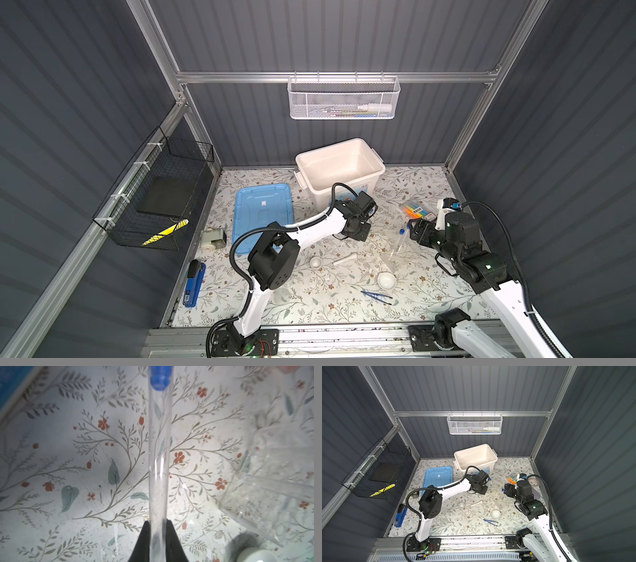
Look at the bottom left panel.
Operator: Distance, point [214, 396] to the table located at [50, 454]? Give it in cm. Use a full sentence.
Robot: The 3D distance between point [214, 396] and the table located at [50, 454] comes to 22.4 cm.
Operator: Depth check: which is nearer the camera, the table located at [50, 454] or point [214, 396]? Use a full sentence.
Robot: In this photo, of the table located at [50, 454] and point [214, 396], the one closer to the camera is the table located at [50, 454].
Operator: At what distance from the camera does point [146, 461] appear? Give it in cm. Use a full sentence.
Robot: Looking through the camera, point [146, 461] is about 14.8 cm away.
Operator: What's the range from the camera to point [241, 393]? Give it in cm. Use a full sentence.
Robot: The photo places point [241, 393] at a depth of 16.1 cm.
